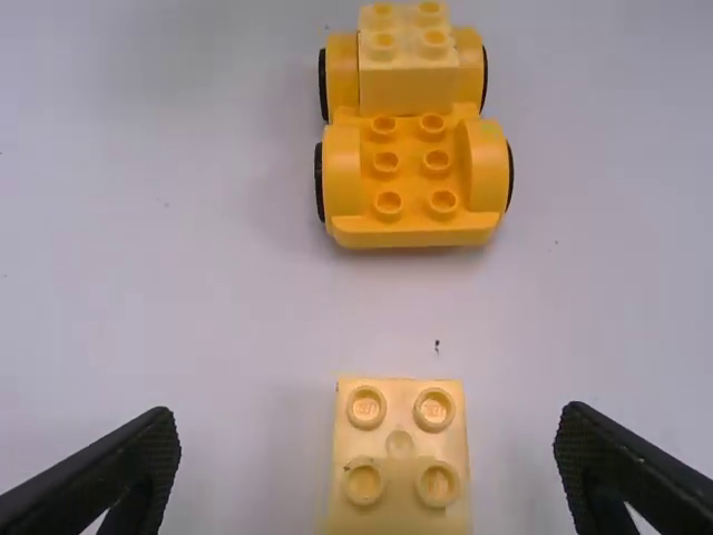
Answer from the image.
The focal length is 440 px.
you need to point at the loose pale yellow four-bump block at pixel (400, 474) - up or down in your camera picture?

Down

